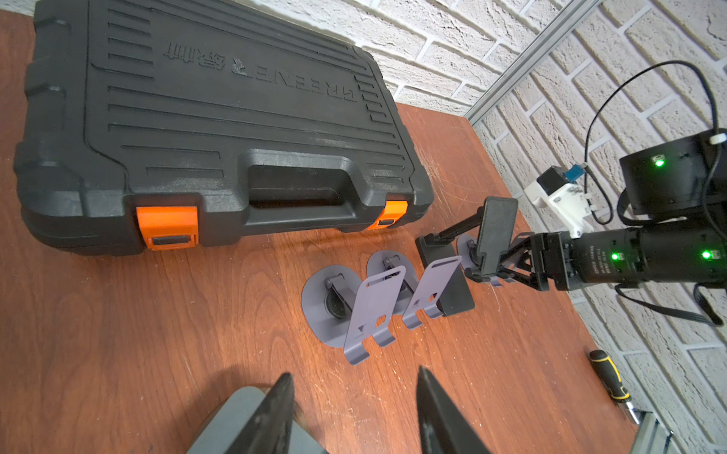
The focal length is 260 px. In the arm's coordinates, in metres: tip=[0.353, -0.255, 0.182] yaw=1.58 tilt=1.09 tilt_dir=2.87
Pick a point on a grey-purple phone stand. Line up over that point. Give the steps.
Grey-purple phone stand: pixel (342, 311)
Where the gripper would land: (269, 392)
Gap right in the image ≈ 0.066 m
Gap up in the image ≈ 0.074 m
Image right, in the arm's axes = (cos(yaw), sin(yaw)) = (cos(1.58), sin(1.58)) = (-0.009, 1.000)
Image up, in the arm's axes = (-sin(yaw), cos(yaw)) = (-1.000, -0.009)
Move = gap right × image right + gap up × image up = 0.066 × (-0.009, 1.000) + 0.074 × (-1.000, -0.009) = (-0.075, 0.065) m
New position = tip + move = (0.353, -0.255) + (-0.075, 0.065) = (0.278, -0.190) m
Distance to move = √((-0.075)² + 0.065²) = 0.099 m
Lined up already (within 0.02 m)? 0.099 ≥ 0.02, so no
